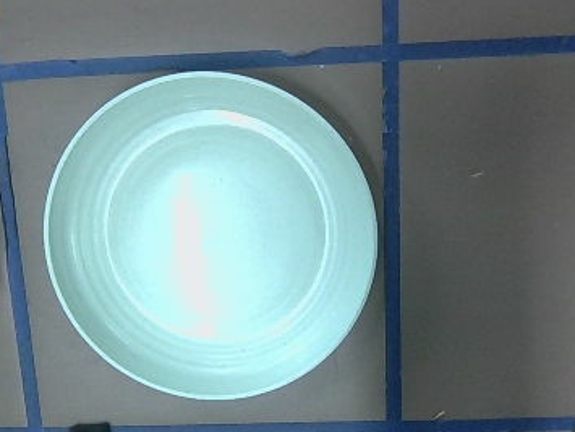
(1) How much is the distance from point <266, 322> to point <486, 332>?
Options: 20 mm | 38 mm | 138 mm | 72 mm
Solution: 138 mm
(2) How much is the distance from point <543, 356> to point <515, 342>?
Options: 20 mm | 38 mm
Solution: 20 mm
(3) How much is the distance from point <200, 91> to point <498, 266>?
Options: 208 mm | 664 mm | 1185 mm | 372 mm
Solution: 208 mm
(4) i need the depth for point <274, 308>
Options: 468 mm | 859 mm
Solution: 468 mm
